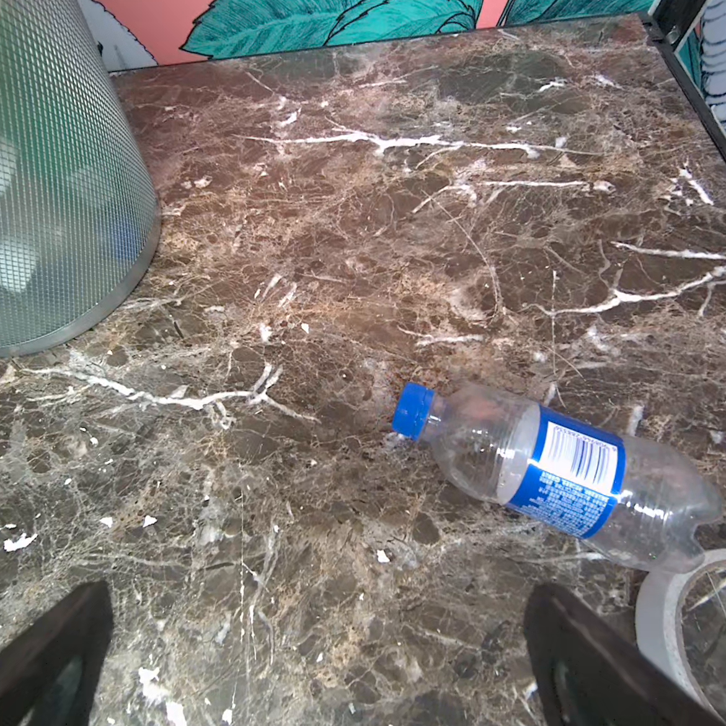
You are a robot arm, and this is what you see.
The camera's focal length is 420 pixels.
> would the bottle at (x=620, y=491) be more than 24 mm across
Yes.
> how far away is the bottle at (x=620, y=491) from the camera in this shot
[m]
About 0.200 m.
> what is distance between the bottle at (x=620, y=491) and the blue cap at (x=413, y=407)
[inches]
About 4.1 in.
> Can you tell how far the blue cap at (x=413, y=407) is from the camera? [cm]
About 23.9 cm.
